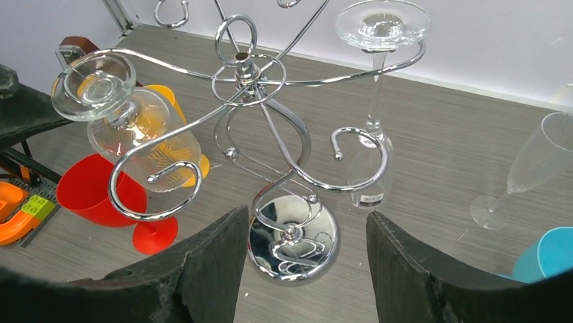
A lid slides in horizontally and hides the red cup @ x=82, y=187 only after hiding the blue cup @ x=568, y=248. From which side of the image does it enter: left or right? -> right
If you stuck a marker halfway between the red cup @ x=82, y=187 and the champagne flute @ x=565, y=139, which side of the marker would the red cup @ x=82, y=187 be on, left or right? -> left
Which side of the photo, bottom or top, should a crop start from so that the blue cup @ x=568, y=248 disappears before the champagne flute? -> bottom
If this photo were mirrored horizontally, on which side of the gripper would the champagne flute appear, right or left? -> left
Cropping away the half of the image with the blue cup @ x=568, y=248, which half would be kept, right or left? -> left
